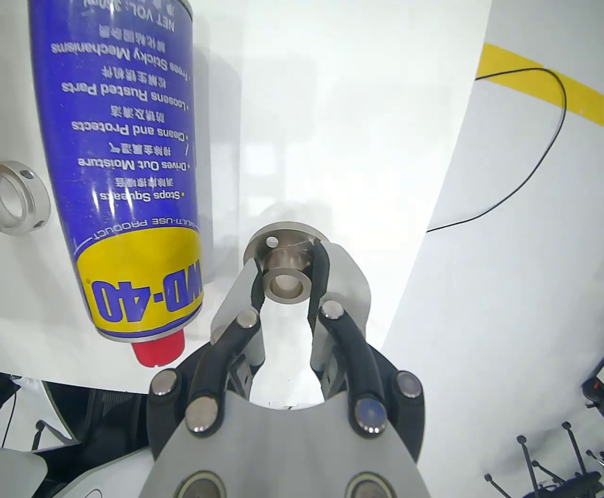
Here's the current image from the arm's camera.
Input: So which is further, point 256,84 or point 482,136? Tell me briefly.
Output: It's point 482,136.
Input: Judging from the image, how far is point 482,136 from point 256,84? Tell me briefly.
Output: ~902 mm
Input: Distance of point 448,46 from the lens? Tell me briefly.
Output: 131 mm, roughly.
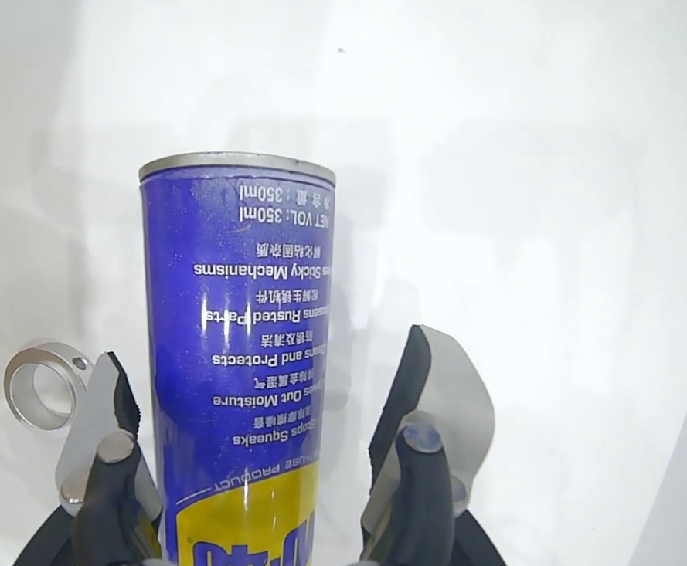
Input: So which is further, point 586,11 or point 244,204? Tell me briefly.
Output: It's point 586,11.
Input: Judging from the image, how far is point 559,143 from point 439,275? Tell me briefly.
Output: ~68 mm
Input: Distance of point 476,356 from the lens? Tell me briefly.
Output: 174 mm, roughly.
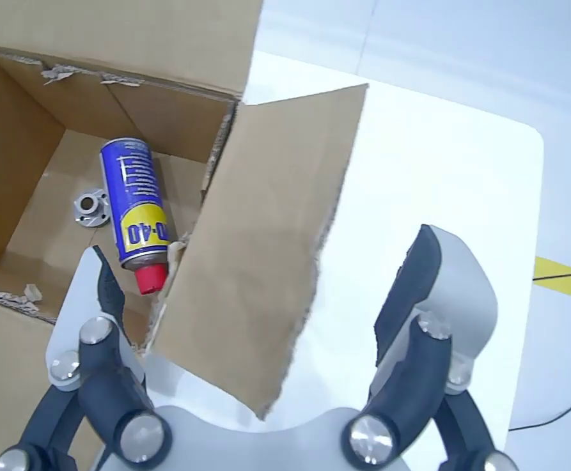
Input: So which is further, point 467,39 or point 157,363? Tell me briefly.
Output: It's point 467,39.
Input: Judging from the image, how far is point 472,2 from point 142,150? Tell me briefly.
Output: ~1664 mm
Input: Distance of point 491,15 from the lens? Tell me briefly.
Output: 1288 mm, roughly.
